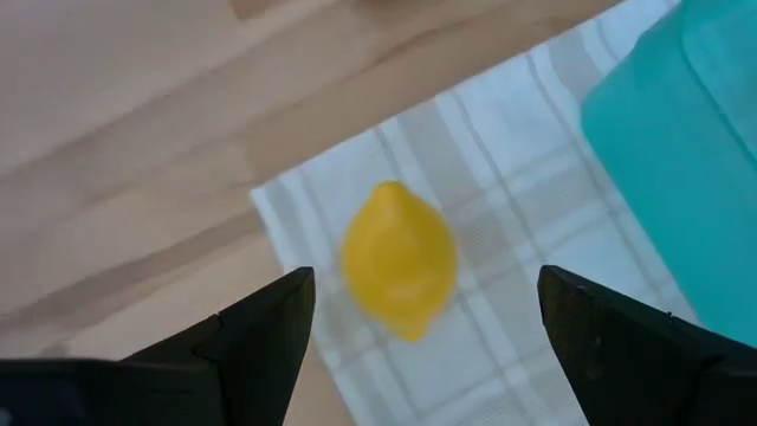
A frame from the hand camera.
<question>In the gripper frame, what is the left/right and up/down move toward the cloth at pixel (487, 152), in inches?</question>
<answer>right: 1.5 in, up: 1.0 in</answer>
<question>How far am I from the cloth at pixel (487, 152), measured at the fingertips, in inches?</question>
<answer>3.4 in</answer>
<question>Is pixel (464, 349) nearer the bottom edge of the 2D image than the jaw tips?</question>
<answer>yes</answer>
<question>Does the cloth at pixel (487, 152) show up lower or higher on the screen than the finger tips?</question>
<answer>higher</answer>
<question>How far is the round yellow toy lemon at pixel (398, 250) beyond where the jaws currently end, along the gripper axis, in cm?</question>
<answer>2.0 cm</answer>
